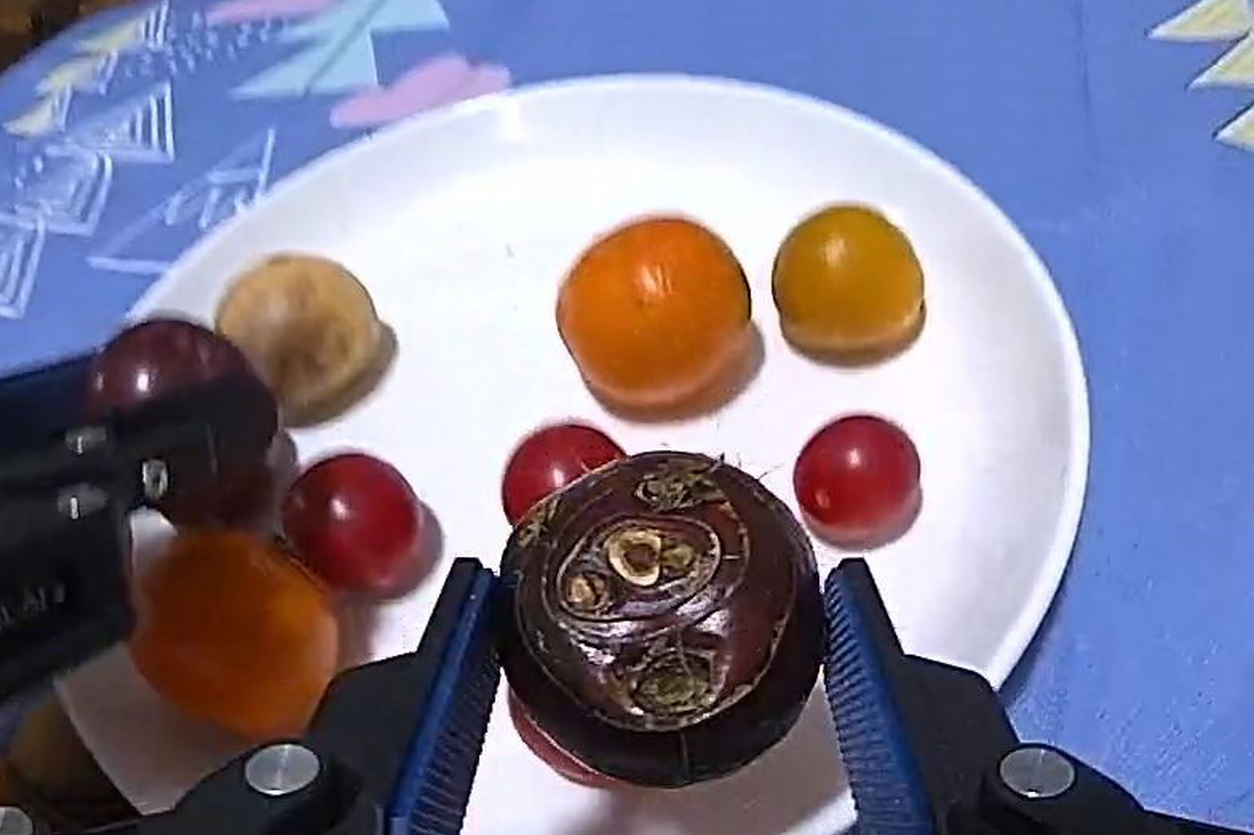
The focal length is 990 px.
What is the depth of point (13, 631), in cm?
9.1
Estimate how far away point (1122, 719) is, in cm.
17.8
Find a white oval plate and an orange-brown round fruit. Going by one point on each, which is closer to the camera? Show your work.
White oval plate: pixel (467, 209), depth ≈ 31.1 cm
Orange-brown round fruit: pixel (654, 310), depth ≈ 22.5 cm
Compare the depths: 22.5 < 31.1
Answer: orange-brown round fruit
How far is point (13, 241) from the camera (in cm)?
38.5
